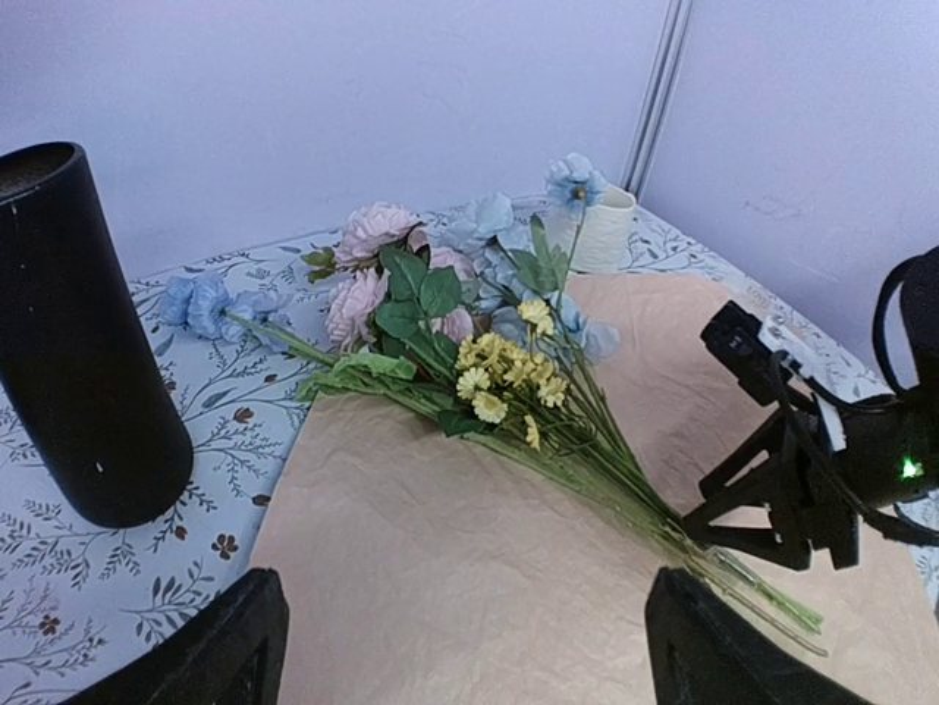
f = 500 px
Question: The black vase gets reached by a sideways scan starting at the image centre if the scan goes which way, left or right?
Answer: left

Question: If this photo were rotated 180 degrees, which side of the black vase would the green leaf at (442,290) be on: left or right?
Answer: left

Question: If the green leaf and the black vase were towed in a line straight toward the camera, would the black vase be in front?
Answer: yes

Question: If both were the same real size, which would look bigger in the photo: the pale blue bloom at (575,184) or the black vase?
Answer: the black vase

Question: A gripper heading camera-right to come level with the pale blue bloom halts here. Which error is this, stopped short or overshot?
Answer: stopped short

